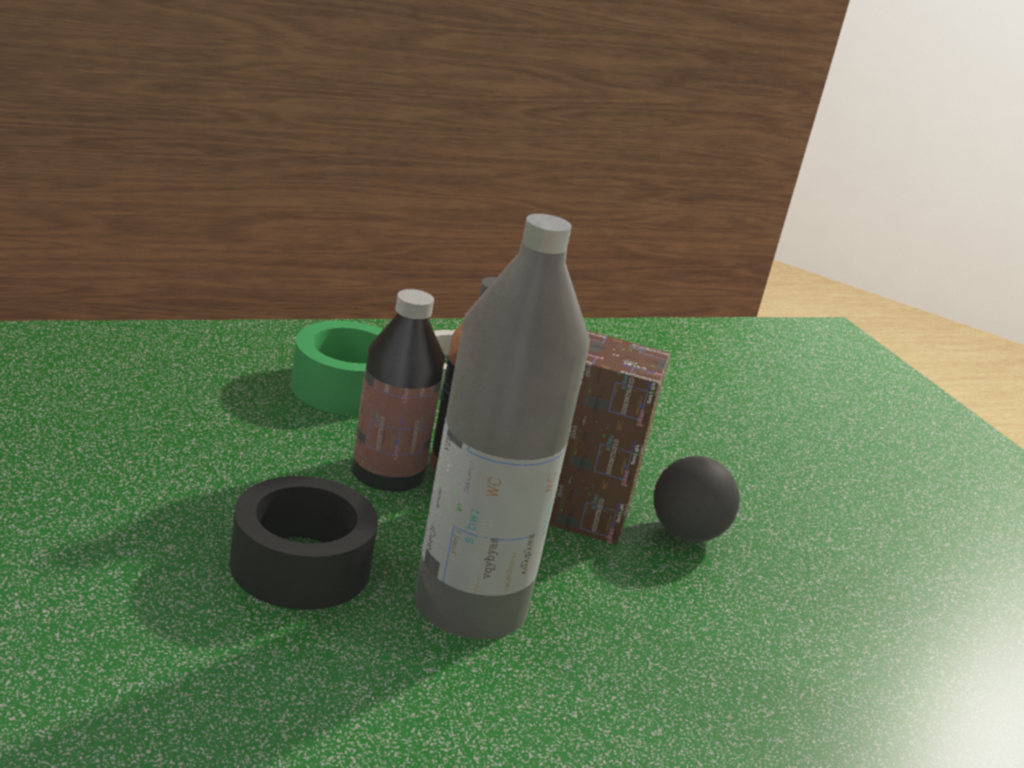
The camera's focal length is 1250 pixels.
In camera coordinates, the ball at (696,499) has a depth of 1.05 m.
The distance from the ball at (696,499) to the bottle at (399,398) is 0.26 m.
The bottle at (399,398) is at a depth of 1.03 m.
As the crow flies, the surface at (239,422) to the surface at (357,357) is 0.16 m.
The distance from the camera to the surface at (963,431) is 1.40 m.
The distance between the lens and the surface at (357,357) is 1.25 m.
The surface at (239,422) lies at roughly 1.13 m from the camera.
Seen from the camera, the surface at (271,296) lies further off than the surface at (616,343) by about 0.48 m.
